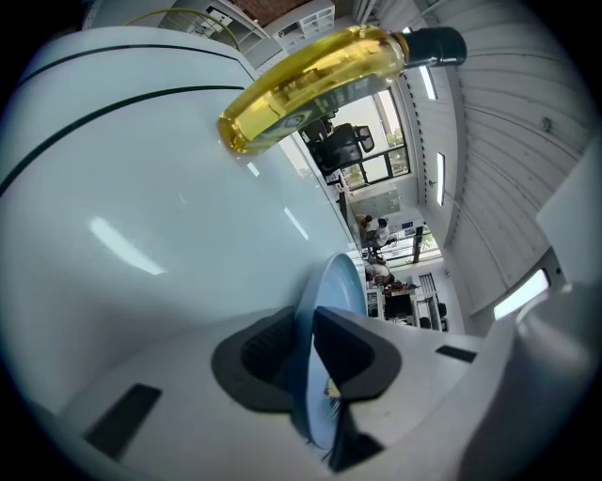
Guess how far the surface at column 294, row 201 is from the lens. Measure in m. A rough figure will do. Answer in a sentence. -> The surface at column 294, row 201 appears at a camera distance of 0.18 m.
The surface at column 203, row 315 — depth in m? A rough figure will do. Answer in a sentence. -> The distance from the camera to the surface at column 203, row 315 comes out to 0.06 m.
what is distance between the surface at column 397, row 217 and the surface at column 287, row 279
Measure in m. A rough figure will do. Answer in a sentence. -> The segment joining the surface at column 397, row 217 and the surface at column 287, row 279 has a length of 5.83 m.
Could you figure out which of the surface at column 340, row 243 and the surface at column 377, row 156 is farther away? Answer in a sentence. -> Out of the surface at column 340, row 243 and the surface at column 377, row 156, the one further from the camera is the surface at column 377, row 156.
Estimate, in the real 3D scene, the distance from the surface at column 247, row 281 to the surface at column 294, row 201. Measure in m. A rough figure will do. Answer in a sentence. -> In the real scene, the surface at column 247, row 281 and the surface at column 294, row 201 are separated by 0.12 m, point to point.
